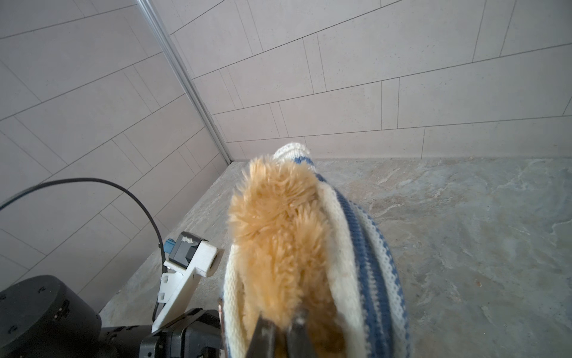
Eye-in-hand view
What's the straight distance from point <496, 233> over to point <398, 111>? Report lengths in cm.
31.2

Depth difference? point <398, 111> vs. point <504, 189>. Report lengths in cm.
11.0

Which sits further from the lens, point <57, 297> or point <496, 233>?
point <496, 233>

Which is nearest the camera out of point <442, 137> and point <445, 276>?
point <445, 276>

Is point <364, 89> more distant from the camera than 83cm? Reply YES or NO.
NO

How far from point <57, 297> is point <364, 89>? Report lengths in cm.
62.1

